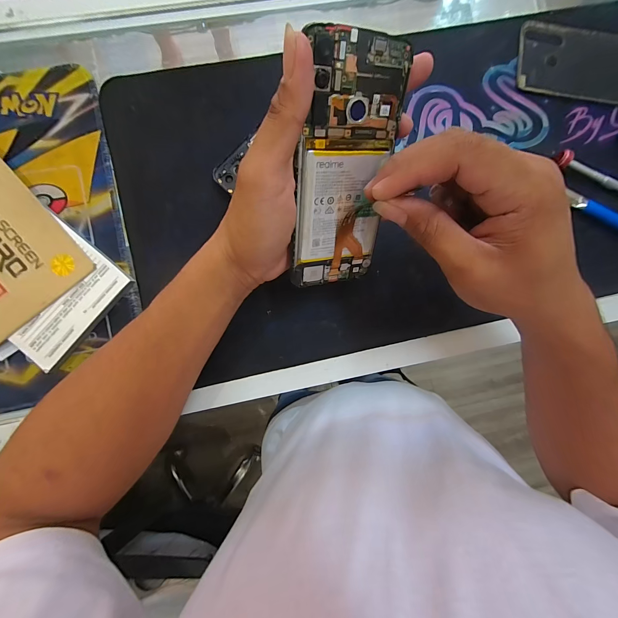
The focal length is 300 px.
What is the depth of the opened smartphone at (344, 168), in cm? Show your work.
Opposite edges: (354, 26), (339, 281)
Physical size across the view ~ 17.3 cm
Size in pixels = sqrt((354 - 339)**2 + (281 - 26)**2) = 255 px
Distance from the camera = focal length * physical size / size in pixels = 300 * 17.3 / 255 = 20.4 cm
